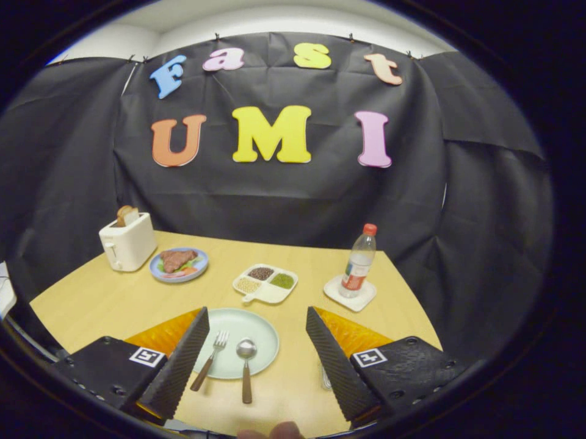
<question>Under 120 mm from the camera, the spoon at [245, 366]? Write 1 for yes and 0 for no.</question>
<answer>0</answer>
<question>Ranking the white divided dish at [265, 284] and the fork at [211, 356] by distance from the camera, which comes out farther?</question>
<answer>The white divided dish</answer>
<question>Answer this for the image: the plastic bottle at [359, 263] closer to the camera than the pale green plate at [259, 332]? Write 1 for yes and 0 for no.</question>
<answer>0</answer>
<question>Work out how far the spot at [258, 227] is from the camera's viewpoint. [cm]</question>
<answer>89.7 cm</answer>
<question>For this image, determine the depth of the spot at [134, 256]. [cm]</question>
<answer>46.1 cm</answer>
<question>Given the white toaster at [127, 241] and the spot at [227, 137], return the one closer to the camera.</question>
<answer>The white toaster at [127, 241]</answer>
